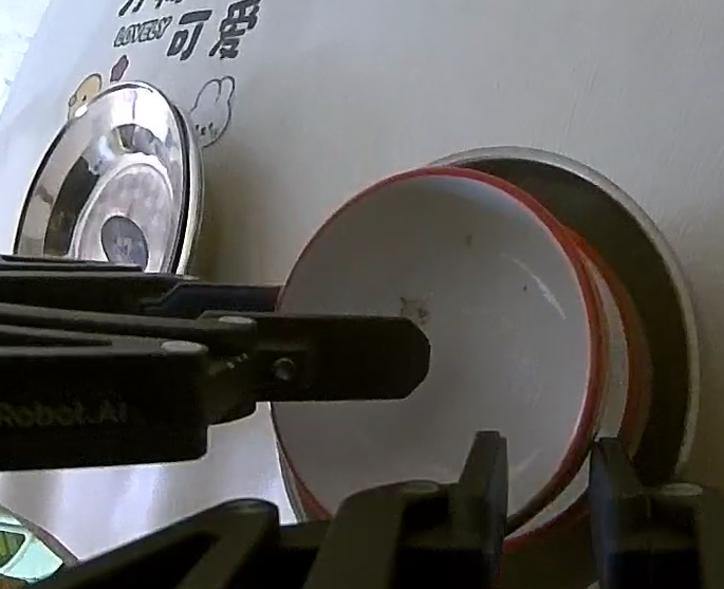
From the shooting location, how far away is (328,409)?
18.4 cm

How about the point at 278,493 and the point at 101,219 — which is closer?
the point at 278,493

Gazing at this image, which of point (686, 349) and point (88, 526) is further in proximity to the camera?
point (88, 526)

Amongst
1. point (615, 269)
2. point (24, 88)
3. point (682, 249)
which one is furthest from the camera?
point (24, 88)

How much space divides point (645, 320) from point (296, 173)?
21.0cm

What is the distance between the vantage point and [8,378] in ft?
0.382

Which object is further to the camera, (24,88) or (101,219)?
(24,88)

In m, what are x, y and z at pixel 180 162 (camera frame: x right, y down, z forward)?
(-0.082, -0.057, 0.343)

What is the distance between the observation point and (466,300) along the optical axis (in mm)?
174

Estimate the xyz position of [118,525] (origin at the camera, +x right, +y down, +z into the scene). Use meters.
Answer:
(-0.120, 0.109, 0.357)

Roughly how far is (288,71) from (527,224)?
0.234 meters

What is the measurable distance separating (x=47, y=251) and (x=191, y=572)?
1.271 ft

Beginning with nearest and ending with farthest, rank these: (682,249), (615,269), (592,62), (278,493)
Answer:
(615,269) < (682,249) < (592,62) < (278,493)

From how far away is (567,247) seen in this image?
0.487ft

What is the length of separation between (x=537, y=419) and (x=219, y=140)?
26.7 cm

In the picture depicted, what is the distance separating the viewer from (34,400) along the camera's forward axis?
12.0 centimetres

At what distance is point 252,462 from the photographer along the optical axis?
30.9 centimetres

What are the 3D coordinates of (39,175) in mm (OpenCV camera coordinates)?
(-188, -65, 423)

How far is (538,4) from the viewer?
27.9cm

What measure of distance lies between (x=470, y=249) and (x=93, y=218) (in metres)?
0.302

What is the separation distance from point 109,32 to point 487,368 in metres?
0.446

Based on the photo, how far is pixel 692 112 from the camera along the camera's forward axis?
0.226m

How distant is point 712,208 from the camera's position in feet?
0.702
